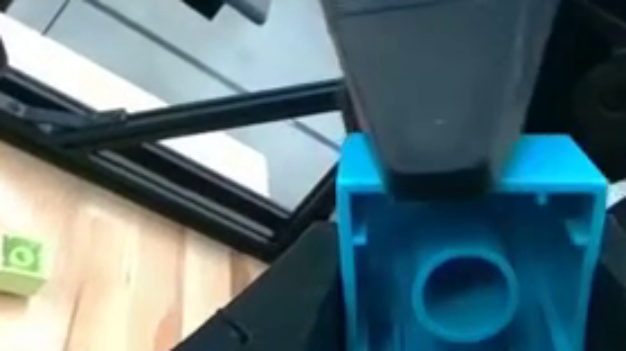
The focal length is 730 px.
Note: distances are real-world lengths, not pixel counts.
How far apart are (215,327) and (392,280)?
0.028 meters

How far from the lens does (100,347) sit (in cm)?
50.5

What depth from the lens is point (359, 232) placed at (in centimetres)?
9.0

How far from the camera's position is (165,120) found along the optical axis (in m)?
0.598

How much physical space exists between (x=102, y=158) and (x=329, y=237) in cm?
55.1

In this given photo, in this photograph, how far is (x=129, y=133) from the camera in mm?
601

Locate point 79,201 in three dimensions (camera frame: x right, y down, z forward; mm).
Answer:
(-182, 19, 595)

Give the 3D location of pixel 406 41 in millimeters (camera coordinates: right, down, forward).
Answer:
(12, -17, 91)

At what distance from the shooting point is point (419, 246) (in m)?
0.091

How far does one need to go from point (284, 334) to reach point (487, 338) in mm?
34

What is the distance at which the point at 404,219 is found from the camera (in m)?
0.091

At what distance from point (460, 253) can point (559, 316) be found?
0.053 feet

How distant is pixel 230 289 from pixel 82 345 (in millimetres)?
162

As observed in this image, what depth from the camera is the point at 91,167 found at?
61.4 centimetres

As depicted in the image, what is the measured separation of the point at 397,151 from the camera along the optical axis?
0.077 meters

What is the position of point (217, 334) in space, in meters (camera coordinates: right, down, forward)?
(-0.009, 0.015, 0.072)

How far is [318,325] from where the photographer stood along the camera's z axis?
0.078 metres

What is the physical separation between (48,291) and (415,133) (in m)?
0.480
